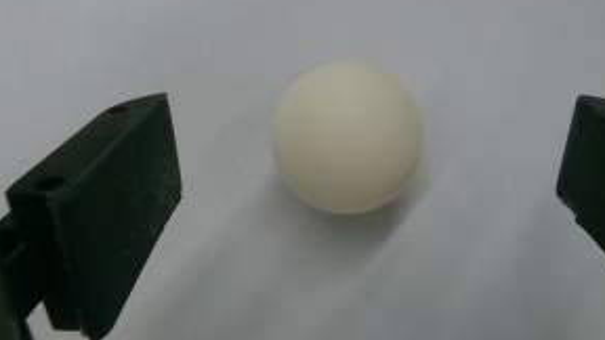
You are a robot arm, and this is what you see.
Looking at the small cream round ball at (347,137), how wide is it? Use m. 0.038 meters
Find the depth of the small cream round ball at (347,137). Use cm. 10.7 centimeters
